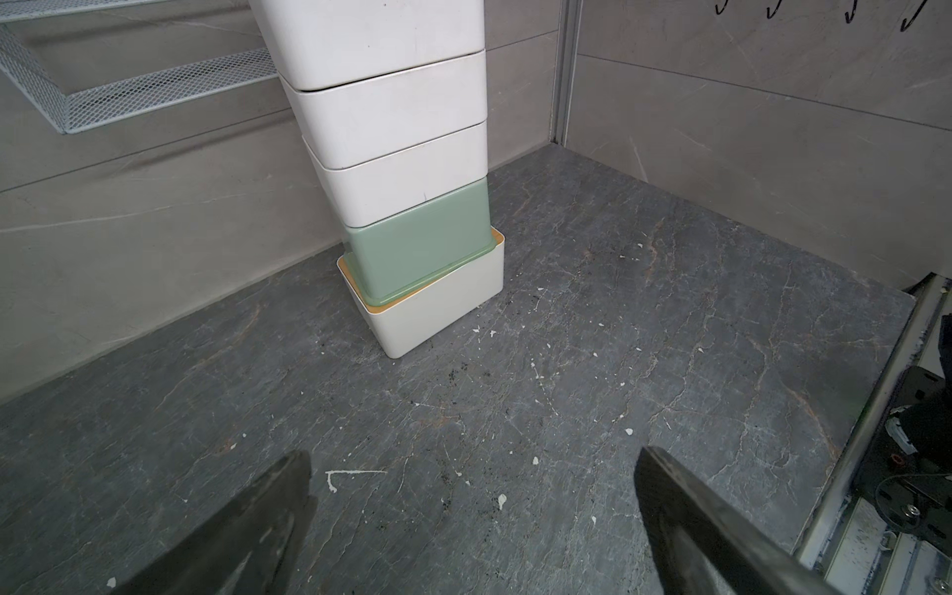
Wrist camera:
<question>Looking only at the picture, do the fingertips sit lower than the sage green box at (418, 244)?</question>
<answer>yes</answer>
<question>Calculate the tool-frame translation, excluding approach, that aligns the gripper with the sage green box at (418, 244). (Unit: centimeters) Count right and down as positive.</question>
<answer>[-6.7, 4.8]</answer>
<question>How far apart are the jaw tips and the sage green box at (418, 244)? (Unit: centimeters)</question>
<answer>31.4</answer>
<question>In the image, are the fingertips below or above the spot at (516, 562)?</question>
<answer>above</answer>
